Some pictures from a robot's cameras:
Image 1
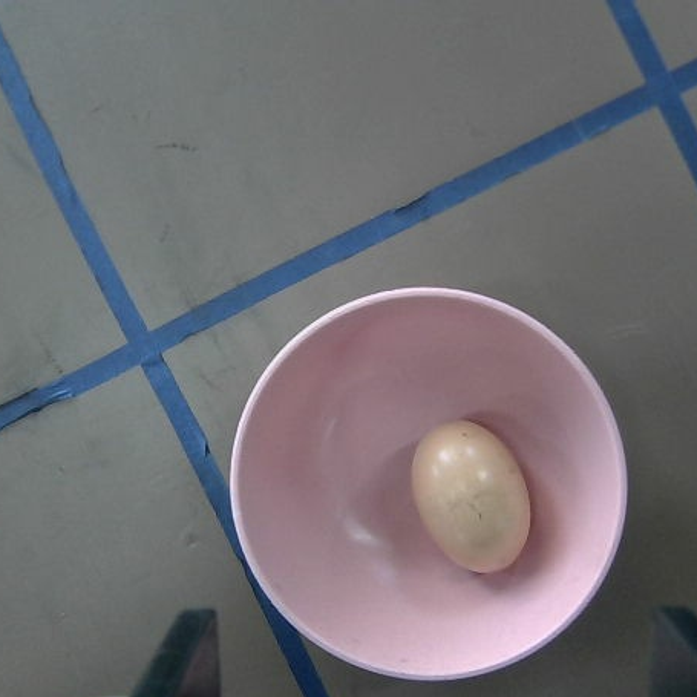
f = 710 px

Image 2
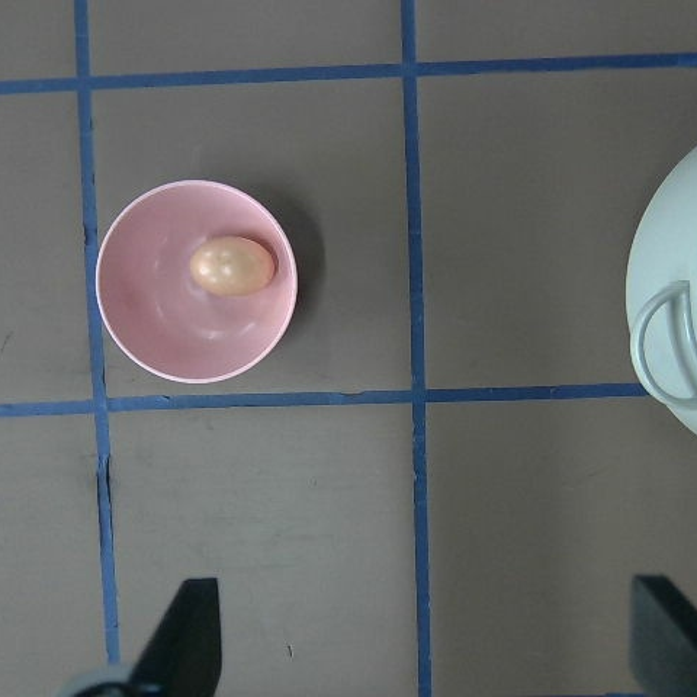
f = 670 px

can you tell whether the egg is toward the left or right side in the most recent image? Left
